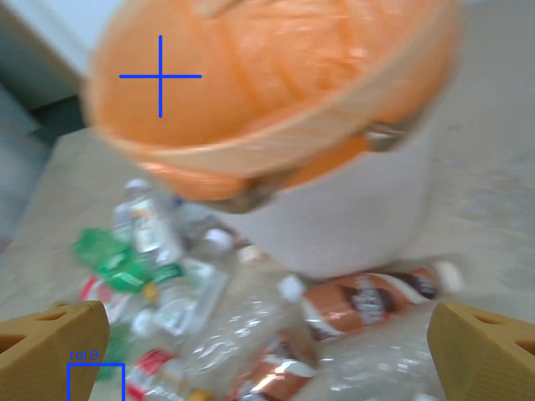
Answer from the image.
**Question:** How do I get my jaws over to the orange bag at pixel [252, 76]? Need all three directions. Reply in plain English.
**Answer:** 22 millimeters left, 25 millimeters up and 354 millimeters forward in the gripper frame.

